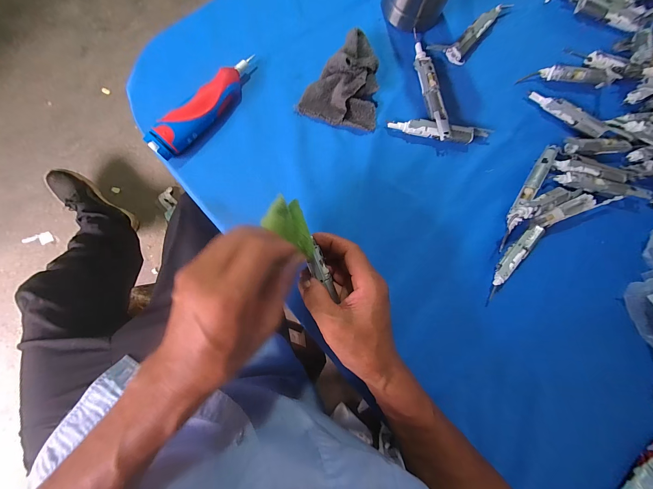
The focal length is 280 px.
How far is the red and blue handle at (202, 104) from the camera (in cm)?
31.2
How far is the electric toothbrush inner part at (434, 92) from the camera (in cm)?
34.7
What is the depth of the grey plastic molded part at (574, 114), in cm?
36.1
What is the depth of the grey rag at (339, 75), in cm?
33.1
